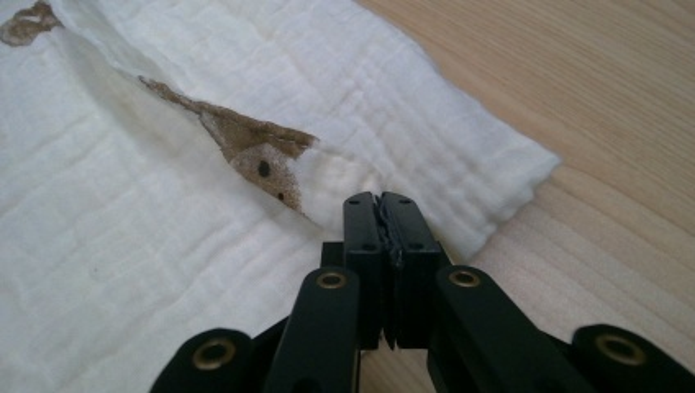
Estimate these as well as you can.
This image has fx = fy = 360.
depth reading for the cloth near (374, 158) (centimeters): 10.9
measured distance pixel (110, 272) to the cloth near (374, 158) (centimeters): 9.5
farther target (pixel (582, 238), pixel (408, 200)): pixel (582, 238)
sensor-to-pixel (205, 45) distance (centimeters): 16.0
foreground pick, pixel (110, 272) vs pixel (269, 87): pixel (110, 272)
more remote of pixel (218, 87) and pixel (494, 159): pixel (218, 87)
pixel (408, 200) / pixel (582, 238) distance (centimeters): 6.6
